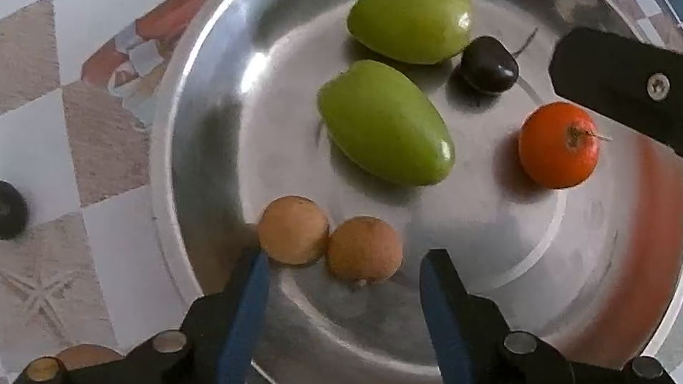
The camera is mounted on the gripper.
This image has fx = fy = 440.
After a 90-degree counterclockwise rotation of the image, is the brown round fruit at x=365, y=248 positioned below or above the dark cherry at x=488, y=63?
Below.

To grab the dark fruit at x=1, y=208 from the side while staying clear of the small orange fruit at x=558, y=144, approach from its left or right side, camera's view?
Left.

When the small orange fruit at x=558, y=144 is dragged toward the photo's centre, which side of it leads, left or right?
Left.

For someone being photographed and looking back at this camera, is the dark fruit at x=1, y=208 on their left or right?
Right.

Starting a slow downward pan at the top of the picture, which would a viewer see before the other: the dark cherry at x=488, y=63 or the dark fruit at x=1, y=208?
The dark cherry.

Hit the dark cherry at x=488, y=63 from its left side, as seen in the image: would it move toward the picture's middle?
No.

